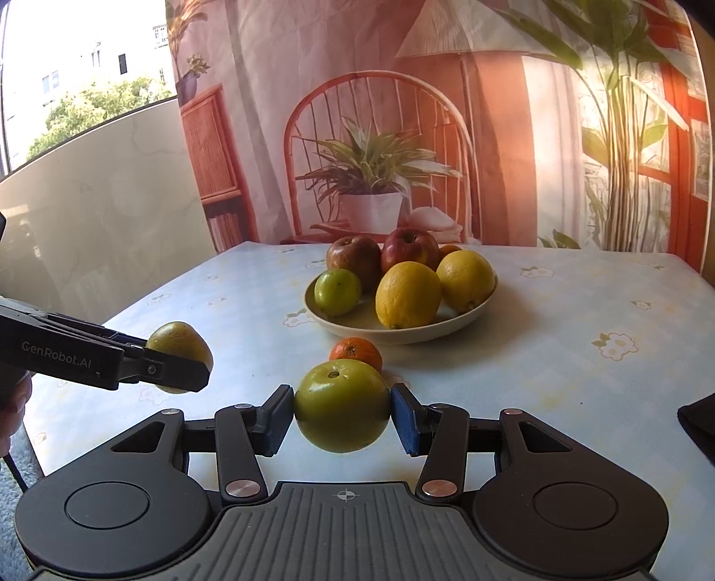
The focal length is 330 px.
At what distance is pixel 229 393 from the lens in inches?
10.21

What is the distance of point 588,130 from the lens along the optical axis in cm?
38.5

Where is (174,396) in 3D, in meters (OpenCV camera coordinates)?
(-0.151, 0.075, 0.265)

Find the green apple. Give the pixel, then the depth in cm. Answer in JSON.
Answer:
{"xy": [341, 406], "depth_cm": 12.5}

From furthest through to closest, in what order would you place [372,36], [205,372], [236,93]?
[236,93] > [372,36] > [205,372]

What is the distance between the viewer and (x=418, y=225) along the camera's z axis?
62.0 cm

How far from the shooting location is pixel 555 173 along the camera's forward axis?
0.456 meters

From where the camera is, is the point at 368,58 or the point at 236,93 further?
the point at 236,93

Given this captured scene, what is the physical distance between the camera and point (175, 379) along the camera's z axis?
16.5 cm

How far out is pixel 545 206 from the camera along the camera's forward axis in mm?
496

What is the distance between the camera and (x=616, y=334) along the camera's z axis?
0.219 metres

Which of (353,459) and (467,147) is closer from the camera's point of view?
(353,459)

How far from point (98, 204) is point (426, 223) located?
3.326 feet

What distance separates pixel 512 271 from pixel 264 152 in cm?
59.9

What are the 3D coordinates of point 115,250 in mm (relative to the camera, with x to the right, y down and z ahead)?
(-769, -208, 928)

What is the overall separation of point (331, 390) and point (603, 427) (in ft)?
0.564

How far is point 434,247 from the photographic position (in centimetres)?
32.8

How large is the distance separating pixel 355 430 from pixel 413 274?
0.165 metres
